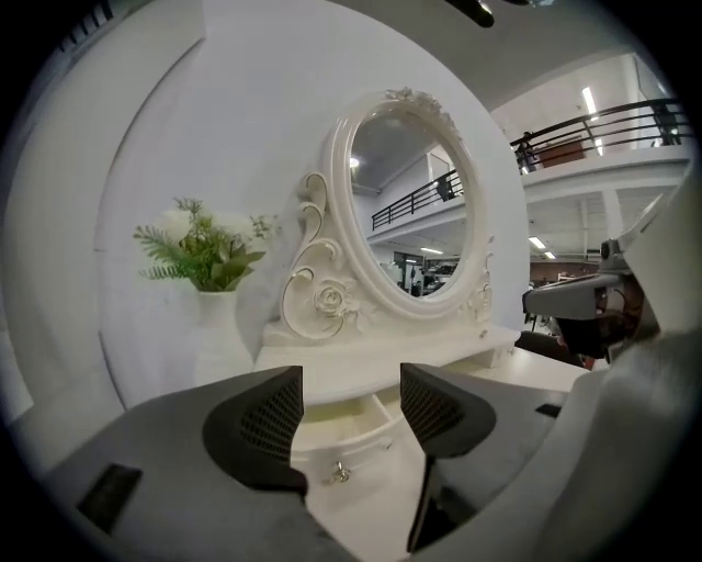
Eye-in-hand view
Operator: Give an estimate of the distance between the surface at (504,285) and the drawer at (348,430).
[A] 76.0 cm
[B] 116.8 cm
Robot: [A]
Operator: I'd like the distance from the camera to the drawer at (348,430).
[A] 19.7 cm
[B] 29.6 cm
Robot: [A]
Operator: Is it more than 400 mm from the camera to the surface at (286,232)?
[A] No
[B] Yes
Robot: [A]
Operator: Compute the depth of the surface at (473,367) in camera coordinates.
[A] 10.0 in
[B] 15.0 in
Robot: [B]
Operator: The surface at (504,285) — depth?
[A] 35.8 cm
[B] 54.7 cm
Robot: [B]
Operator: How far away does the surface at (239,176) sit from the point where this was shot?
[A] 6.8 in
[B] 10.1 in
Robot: [B]
